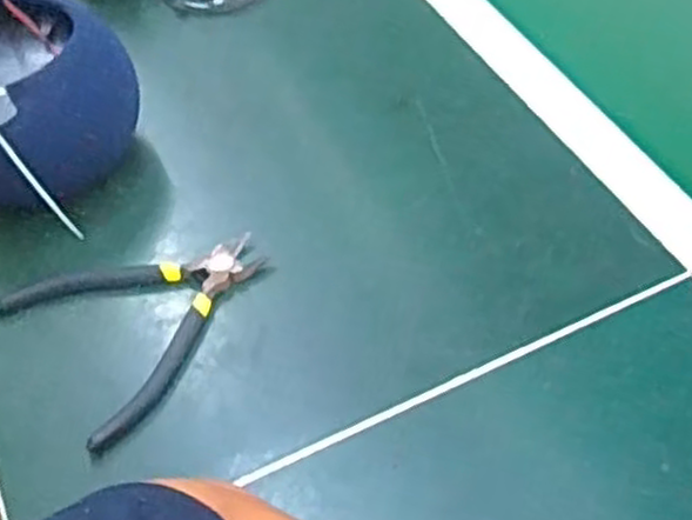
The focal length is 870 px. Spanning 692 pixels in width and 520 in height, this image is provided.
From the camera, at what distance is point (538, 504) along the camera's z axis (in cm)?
42.9

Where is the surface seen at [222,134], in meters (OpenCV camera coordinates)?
(-0.084, -0.086, 0.598)

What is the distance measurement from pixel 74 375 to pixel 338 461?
15.4 cm

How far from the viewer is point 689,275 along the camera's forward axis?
52.0 centimetres

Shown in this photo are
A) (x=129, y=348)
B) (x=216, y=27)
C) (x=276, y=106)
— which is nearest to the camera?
(x=129, y=348)

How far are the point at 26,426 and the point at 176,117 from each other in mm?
245

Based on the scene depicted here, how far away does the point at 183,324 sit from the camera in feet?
1.62

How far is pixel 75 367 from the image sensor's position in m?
0.48

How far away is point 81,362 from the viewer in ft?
1.59

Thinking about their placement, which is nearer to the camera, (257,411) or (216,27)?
(257,411)

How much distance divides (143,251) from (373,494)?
0.676 feet

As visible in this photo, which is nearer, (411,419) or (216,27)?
(411,419)

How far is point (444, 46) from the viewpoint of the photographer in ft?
2.15

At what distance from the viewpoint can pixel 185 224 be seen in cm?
54.6

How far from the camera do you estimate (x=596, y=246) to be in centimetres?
53.8

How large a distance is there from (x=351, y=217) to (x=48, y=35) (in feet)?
0.72

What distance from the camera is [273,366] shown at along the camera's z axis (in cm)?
48.4

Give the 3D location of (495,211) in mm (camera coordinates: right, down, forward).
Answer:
(96, -31, 560)

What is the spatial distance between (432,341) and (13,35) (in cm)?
32.6

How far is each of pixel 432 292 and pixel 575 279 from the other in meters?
0.09

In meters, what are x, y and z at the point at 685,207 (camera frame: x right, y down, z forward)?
(0.227, -0.035, 0.580)

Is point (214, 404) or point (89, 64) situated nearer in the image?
point (214, 404)

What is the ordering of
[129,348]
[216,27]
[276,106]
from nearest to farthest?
[129,348] → [276,106] → [216,27]
